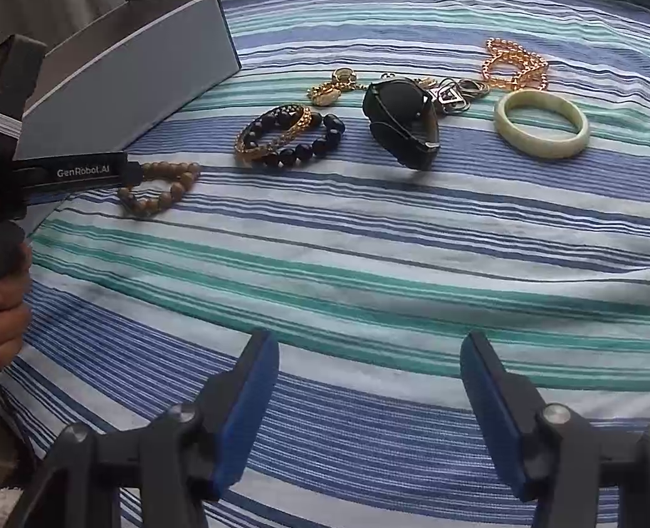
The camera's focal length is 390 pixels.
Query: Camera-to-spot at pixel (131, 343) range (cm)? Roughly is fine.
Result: 22
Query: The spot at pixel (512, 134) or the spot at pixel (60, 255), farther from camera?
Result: spot at pixel (60, 255)
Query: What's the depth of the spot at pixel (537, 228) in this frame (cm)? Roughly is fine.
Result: 20
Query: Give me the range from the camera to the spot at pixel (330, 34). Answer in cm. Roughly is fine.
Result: 40
